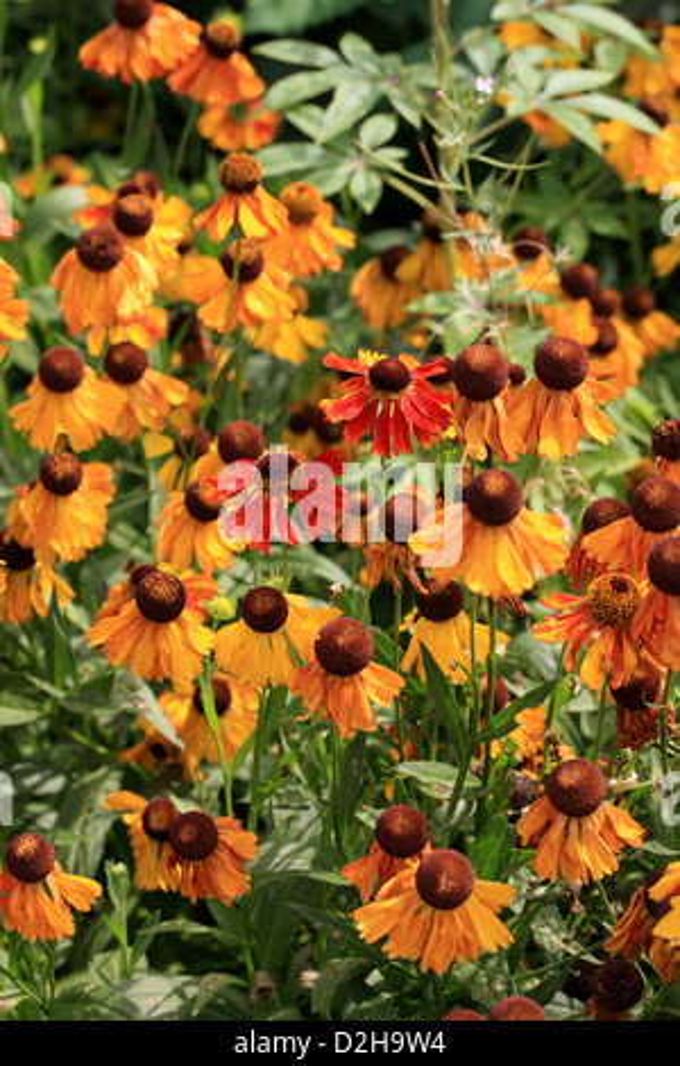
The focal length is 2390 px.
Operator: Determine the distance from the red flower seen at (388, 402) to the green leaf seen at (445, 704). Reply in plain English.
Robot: They're about 4.0 inches apart.
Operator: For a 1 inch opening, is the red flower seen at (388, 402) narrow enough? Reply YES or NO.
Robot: NO
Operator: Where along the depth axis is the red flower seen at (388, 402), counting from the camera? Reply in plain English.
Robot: That's 31.2 inches.
